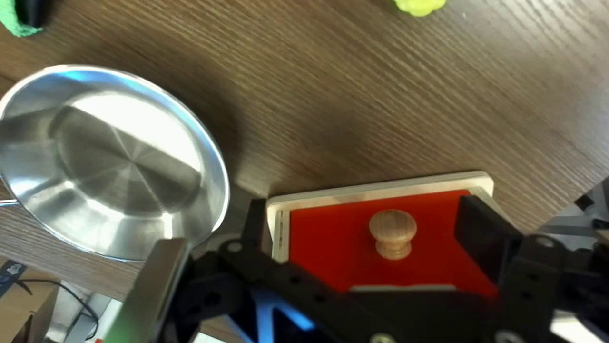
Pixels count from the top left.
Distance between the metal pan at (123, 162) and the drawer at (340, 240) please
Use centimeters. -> Roughly 15.1 centimeters.
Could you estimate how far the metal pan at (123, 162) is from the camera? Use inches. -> Roughly 9.1 inches.
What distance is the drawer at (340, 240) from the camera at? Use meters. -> Roughly 0.204 meters.
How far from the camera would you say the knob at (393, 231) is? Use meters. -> Roughly 0.187 meters.
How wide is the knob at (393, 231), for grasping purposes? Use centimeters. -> Roughly 2.4 centimeters.
